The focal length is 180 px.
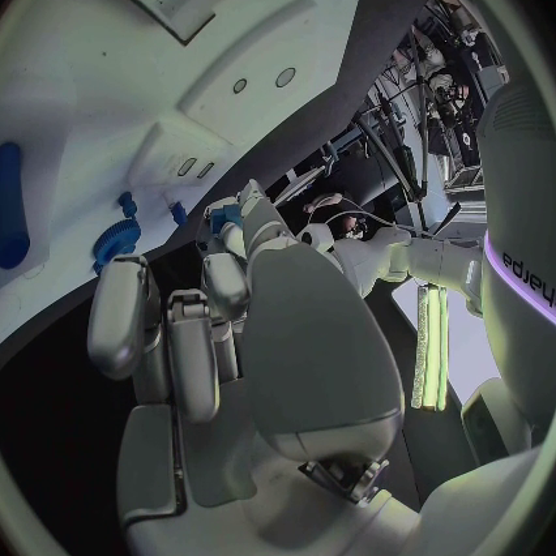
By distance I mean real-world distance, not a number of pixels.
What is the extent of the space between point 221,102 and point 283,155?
32.2cm

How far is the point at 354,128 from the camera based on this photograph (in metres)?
1.078

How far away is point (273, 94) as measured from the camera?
0.139 metres

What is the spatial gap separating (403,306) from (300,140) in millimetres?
2239

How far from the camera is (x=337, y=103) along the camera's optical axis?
27.8 centimetres

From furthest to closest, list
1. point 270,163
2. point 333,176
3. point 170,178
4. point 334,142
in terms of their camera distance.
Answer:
point 333,176 → point 334,142 → point 270,163 → point 170,178

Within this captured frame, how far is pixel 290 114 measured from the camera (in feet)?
0.684

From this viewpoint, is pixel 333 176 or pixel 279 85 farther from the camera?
pixel 333 176

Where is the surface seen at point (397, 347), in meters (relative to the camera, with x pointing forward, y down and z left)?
(1.647, 0.624, -1.334)

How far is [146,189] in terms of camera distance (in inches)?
5.51

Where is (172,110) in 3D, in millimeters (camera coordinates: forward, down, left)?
(88, -96, 74)

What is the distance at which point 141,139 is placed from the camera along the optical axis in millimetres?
86

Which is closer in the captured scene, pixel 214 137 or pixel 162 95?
pixel 162 95

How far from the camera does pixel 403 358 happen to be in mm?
1532

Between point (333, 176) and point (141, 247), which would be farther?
point (333, 176)

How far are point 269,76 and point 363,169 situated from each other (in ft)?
4.957

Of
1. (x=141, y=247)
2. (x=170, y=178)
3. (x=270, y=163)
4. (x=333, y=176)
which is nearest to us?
(x=170, y=178)

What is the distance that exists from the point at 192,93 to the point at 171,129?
2.9 cm

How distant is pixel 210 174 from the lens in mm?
211

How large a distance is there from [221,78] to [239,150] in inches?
5.16

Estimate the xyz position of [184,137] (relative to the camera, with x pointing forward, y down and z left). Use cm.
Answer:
(11.7, -9.6, 7.8)

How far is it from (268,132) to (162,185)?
159 millimetres

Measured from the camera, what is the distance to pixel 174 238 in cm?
36.0
